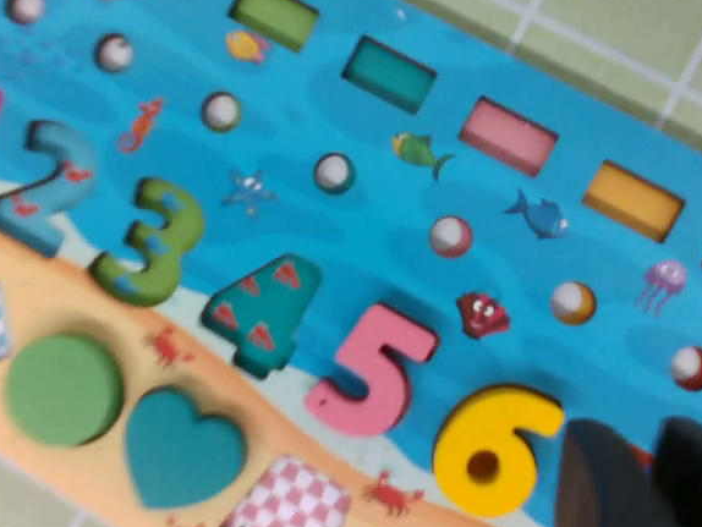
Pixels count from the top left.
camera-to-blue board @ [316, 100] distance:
235 millimeters
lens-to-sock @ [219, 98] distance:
sock not found
